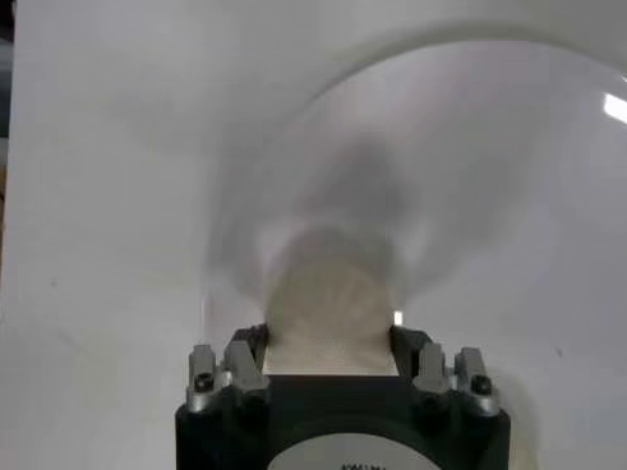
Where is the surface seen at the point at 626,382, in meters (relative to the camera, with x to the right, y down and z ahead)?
(0.190, 0.090, 0.254)

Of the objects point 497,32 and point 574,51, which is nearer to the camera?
point 574,51

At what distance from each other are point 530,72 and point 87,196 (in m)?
0.274

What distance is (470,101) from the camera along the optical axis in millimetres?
240

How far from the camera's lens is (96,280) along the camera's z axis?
0.263 meters

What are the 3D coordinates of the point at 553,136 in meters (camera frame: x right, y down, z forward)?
(0.140, -0.058, 0.243)

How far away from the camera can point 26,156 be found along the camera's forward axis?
26.3cm

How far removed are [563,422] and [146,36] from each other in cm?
35.1

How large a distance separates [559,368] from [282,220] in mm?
191

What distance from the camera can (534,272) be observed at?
0.833 feet

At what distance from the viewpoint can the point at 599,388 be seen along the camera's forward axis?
0.835 ft

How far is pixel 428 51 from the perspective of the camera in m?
0.231

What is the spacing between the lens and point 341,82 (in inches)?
10.09

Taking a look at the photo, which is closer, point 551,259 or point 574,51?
point 574,51

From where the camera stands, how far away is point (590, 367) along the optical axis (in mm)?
254

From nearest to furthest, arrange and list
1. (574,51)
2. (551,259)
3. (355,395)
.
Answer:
(355,395) → (574,51) → (551,259)

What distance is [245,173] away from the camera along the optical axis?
0.260 m

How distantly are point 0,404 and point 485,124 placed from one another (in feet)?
1.152

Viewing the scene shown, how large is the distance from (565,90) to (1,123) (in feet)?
3.081

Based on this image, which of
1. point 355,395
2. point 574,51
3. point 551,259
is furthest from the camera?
point 551,259

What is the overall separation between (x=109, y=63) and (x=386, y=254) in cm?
21.0

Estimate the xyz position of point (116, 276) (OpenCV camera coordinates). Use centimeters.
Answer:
(-12.5, 2.6, 26.3)

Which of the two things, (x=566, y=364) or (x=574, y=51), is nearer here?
(x=574, y=51)
